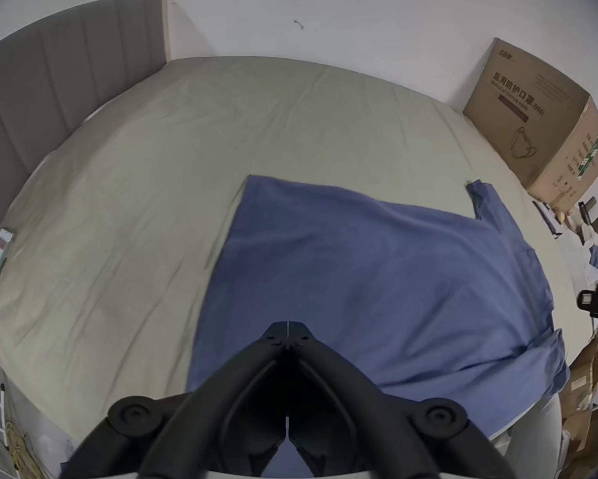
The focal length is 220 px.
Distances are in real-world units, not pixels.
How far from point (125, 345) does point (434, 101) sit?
1.245 metres

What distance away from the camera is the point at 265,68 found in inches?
23.89

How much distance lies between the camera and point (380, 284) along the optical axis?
0.751ft

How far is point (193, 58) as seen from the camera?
0.677m

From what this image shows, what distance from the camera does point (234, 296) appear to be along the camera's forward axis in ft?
0.670

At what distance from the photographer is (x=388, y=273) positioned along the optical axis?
0.238 metres

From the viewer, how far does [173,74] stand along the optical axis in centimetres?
53.9

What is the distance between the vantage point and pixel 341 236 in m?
0.256

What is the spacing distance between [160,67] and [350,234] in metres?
1.005

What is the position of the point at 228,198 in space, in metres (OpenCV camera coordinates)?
(-0.090, -0.052, 0.273)

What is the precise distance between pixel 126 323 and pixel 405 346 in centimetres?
28.0

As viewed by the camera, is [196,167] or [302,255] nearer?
[302,255]

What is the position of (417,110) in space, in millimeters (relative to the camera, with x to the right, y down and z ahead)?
(409, -431, 610)

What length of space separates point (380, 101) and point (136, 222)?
0.700 meters

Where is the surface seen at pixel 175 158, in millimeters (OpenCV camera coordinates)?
(-194, -126, 301)

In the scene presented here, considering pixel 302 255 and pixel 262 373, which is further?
pixel 302 255

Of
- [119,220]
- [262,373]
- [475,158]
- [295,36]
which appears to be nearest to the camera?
[262,373]

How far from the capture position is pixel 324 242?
25.0 cm

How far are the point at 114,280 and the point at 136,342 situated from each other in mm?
75

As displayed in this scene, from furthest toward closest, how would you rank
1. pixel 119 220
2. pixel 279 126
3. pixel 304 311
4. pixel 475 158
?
pixel 475 158
pixel 279 126
pixel 119 220
pixel 304 311

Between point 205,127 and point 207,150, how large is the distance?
7.7 cm

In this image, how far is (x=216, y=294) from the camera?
7.99 inches

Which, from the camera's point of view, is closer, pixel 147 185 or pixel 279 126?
pixel 147 185
